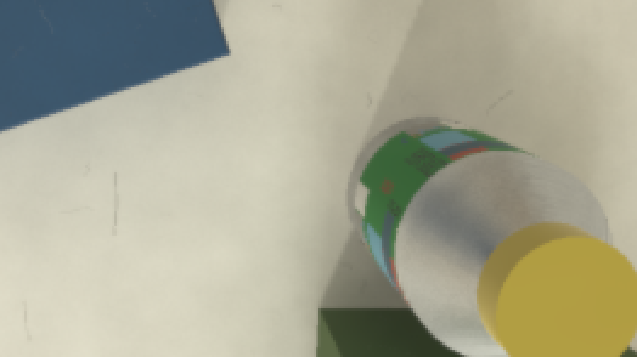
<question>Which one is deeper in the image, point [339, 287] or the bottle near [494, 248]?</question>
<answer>Point [339, 287]</answer>
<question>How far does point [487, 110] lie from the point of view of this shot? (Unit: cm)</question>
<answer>30.9 cm</answer>
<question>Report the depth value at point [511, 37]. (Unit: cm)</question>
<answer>30.6 cm</answer>
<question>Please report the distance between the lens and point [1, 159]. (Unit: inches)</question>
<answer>11.4 in</answer>
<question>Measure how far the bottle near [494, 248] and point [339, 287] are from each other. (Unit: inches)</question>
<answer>4.4 in</answer>
